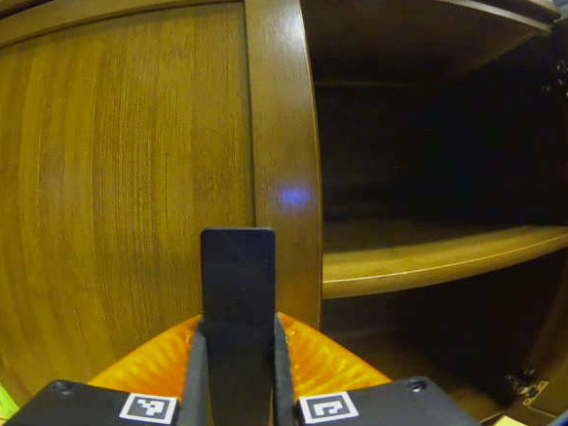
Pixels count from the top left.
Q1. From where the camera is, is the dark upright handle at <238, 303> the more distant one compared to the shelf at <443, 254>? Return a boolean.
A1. false

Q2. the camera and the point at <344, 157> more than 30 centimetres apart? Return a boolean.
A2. true

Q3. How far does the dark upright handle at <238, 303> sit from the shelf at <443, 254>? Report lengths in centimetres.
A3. 16.7

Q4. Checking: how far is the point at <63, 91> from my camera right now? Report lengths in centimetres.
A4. 14.2

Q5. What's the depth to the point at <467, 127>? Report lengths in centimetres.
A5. 38.9

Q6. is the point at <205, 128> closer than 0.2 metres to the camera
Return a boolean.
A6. true

